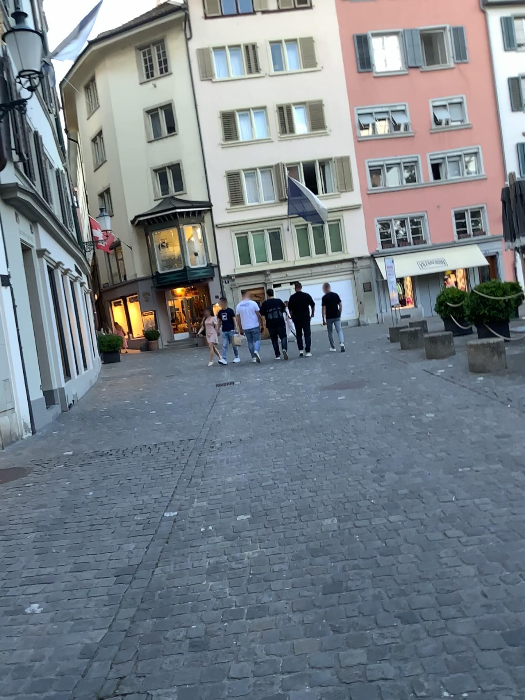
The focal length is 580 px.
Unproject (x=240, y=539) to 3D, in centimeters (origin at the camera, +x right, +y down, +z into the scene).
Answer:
(-12, 111, 331)

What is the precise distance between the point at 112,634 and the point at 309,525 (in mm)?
1261

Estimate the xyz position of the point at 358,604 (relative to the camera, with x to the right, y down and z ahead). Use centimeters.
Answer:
(40, 108, 240)

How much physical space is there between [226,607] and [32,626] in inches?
35.1

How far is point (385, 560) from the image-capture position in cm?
275

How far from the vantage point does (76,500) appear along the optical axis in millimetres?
4453

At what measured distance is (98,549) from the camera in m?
3.45

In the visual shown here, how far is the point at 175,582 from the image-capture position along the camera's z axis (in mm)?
2887

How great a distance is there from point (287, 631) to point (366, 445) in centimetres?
262

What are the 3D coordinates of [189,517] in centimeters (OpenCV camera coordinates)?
(-47, 114, 381)

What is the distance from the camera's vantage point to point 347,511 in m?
3.45

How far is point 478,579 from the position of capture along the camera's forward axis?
2457 millimetres

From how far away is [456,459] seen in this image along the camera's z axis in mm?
4109

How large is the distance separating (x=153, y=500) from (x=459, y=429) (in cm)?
251

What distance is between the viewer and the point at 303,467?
449 centimetres

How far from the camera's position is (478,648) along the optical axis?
2008 mm
